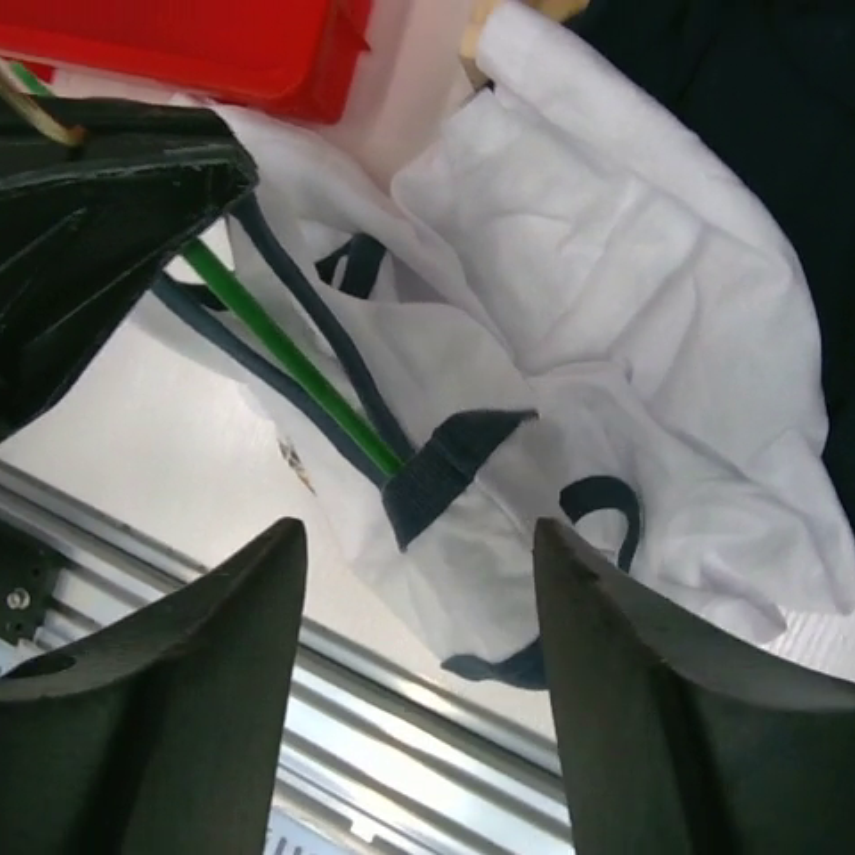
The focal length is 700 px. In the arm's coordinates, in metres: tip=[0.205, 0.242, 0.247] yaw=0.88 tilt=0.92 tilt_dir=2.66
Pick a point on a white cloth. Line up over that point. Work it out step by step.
White cloth: at (585, 275)
Going straight down, the gripper lands at: (468, 509)
Error right in the picture ≈ 0.027 m
Error up in the picture ≈ 0.093 m
Picture right, in the arm's axes = (cos(yaw), sin(yaw)) = (cos(0.88), sin(0.88)) = (0.637, 0.771)
Picture up, in the arm's axes = (-sin(yaw), cos(yaw)) = (-0.771, 0.637)
Move = error right × picture right + error up × picture up = 0.027 × (0.637, 0.771) + 0.093 × (-0.771, 0.637) = (-0.055, 0.080) m
New position = tip + move = (0.205, 0.242) + (-0.055, 0.080) = (0.150, 0.322) m
Distance to move = √((-0.055)² + 0.080²) = 0.097 m
Lined up before the move (within 0.02 m)? 0.097 ≥ 0.02, so no
